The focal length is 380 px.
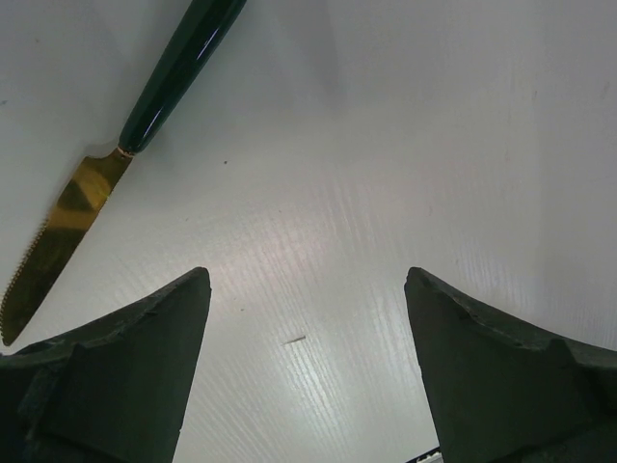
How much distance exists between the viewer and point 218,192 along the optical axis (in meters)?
0.174

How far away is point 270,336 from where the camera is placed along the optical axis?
8.61 inches

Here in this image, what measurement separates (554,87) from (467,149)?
0.056 meters

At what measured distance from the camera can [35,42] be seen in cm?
13.3

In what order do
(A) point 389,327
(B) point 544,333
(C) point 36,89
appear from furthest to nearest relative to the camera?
(A) point 389,327 > (C) point 36,89 > (B) point 544,333

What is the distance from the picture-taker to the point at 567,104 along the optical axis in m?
0.203

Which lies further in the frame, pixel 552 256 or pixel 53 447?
pixel 552 256

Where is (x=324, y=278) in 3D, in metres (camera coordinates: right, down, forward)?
(0.007, 0.026, 0.211)

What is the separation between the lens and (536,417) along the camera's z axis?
0.212 feet

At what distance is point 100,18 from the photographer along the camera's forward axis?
0.135 m

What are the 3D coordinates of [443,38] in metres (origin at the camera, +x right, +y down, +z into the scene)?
(0.060, -0.088, 0.170)

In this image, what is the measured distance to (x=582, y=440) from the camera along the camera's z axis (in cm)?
5.8

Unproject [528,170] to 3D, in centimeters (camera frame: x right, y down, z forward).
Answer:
(12.5, -3.5, 21.5)

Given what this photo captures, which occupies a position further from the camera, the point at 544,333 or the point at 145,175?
the point at 145,175

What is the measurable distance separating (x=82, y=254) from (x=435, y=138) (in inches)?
7.01

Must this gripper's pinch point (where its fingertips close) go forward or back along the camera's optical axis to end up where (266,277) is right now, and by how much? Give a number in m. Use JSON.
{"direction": "forward", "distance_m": 0.051}

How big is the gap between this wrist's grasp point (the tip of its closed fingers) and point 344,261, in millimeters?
64

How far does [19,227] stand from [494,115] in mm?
229

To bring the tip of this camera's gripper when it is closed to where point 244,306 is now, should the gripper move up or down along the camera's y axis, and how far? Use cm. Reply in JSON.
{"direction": "down", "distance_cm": 2.4}

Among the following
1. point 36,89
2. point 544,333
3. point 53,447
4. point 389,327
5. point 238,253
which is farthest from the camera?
point 389,327

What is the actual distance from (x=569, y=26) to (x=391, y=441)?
296 millimetres

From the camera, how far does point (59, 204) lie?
0.516 feet

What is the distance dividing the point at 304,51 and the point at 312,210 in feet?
0.240

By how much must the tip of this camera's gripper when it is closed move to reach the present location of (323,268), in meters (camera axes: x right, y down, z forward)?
(0.008, 0.004, 0.059)

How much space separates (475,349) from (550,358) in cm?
2.3

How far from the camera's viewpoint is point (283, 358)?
0.229 meters

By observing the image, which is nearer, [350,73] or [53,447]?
[53,447]
